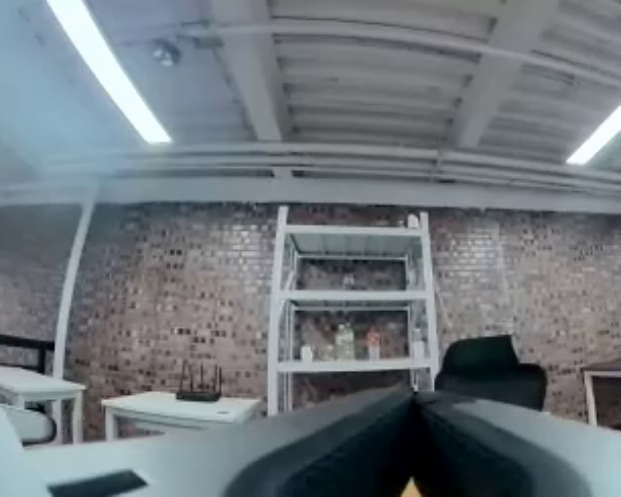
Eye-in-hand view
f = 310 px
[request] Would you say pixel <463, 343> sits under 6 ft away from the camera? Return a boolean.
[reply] True
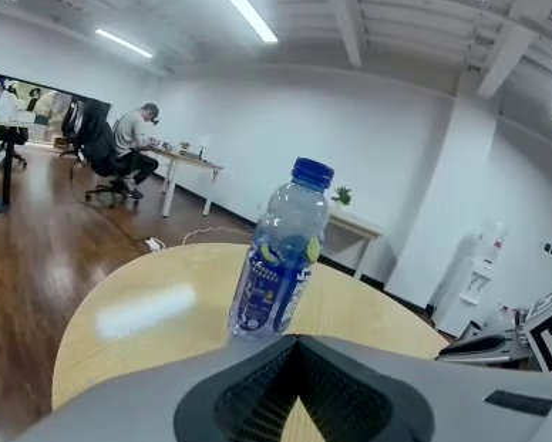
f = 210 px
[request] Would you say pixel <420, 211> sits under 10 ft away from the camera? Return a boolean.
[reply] True
